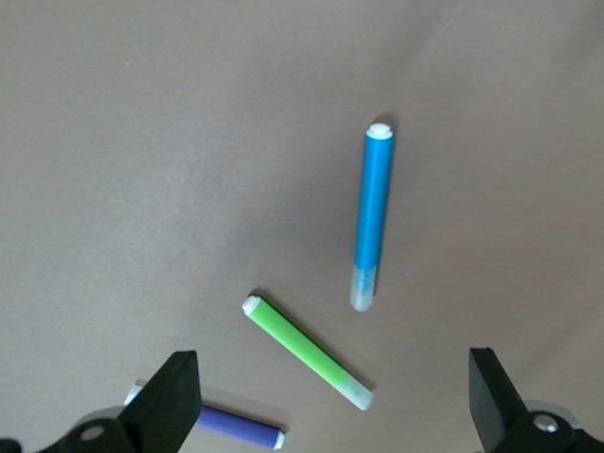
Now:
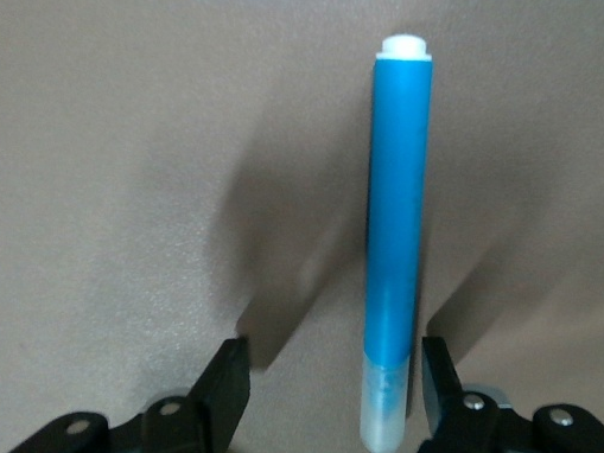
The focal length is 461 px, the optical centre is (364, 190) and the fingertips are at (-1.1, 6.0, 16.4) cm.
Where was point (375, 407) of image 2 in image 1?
[358, 289]
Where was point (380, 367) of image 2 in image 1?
[361, 269]
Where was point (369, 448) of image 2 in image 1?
[354, 308]
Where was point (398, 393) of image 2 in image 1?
[369, 281]
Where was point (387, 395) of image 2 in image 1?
[364, 283]
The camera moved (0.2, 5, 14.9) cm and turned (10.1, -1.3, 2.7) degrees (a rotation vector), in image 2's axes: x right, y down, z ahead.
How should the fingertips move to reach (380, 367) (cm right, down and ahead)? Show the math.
In image 1: (361, 269)
Lens distortion: small
With the camera's turn undone = (361, 269) rotated by (-10.1, 1.3, -2.7) degrees = (377, 356)
Disparity in y = 356 - 367 = -11 px
Pixels from centre = 356 - 190 = 166 px
Depth = (focal length · move down - pixels from centre · move ahead) / disparity = (461 · 5 - 166 · 14.9) / (-11) = (2305 - 2473.4) / (-11) = -168.4 / (-11) = 15.3 cm
Right of the camera = (x - centre x) · depth / focal length = (380 - 364) · 15.3 / 461 = 0.5 cm
Down from the camera = (y - centre y) · depth / focal length = (367 - 190) · 15.3 / 461 = 5.9 cm
Offset = (right, down, depth) - fingertips = (0.5, 5.9, 15.3) - (-1.1, 6.0, 16.4) = (1.6, -0.1, -1.1) cm
Is that point where the fingertips would close? yes
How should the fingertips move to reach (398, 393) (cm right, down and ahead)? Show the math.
In image 1: (369, 281)
Lens distortion: small, but there's too little parallax to triangulate reliably
Estimated depth ≈ 15.2 cm
Right of the camera = (x - centre x) · depth / focal length = (398 - 364) · 15.2 / 461 = 1.1 cm
Down from the camera = (y - centre y) · depth / focal length = (393 - 190) · 15.2 / 461 = 6.7 cm
Offset = (right, down, depth) - fingertips = (1.1, 6.7, 15.2) - (-1.1, 6.0, 16.4) = (2.2, 0.7, -1.2) cm
Is that point where the fingertips would close? maybe
